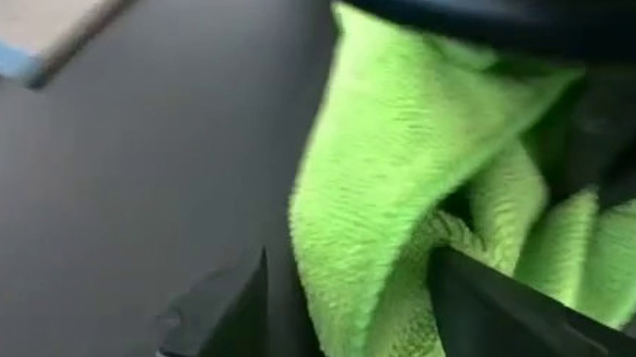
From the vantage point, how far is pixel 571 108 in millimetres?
111

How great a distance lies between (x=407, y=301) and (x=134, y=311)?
72 mm

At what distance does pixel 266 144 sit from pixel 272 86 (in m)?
0.025

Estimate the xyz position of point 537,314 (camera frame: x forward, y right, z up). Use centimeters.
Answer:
(7.3, 3.4, -2.1)

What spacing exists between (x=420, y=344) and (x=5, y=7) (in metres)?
1.681

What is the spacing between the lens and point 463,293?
0.290ft

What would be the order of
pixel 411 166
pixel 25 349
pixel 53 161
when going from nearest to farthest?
pixel 411 166 < pixel 25 349 < pixel 53 161

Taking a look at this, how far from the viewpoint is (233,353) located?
0.239 ft

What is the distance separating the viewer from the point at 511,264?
0.109 metres

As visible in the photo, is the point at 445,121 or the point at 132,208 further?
the point at 132,208

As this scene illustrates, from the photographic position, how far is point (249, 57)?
17.2cm

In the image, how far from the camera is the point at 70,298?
0.126 m

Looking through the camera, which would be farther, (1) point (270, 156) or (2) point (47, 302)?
(1) point (270, 156)

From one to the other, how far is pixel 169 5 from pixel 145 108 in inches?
2.04

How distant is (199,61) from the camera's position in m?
0.170

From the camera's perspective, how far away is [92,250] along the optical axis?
5.22 inches

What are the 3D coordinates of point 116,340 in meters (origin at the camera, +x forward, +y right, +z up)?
(0.121, -0.052, -0.042)
